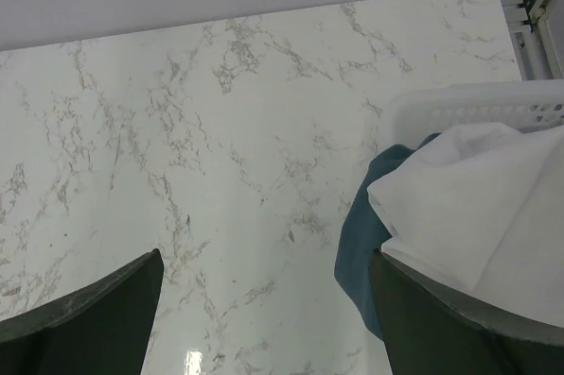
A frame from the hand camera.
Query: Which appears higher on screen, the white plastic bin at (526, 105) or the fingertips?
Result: the white plastic bin at (526, 105)
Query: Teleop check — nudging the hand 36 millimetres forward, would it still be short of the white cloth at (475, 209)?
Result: yep
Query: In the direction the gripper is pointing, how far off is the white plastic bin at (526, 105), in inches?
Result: 7.9
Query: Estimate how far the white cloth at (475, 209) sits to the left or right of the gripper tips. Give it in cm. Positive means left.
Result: -12.3
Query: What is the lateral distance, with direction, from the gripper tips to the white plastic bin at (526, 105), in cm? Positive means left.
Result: -23.2
